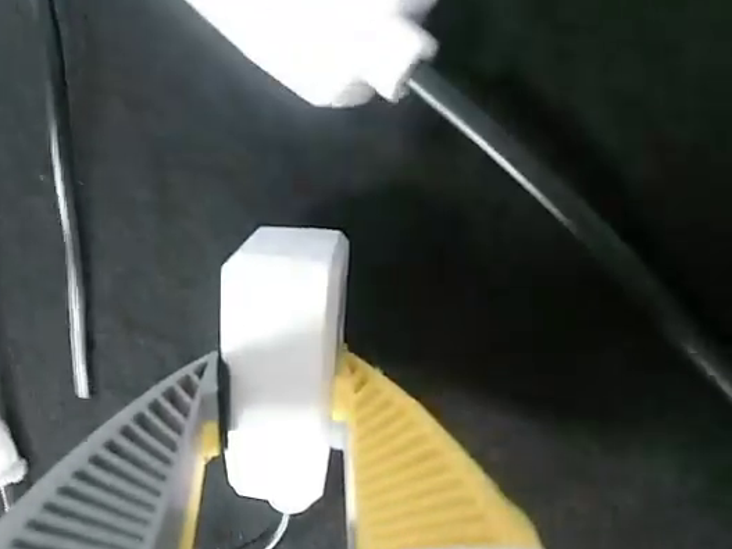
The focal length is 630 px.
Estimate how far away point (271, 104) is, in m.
0.162
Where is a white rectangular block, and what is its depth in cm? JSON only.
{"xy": [284, 343], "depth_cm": 12.5}
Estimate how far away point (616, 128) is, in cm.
11.4
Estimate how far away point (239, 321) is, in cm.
12.6
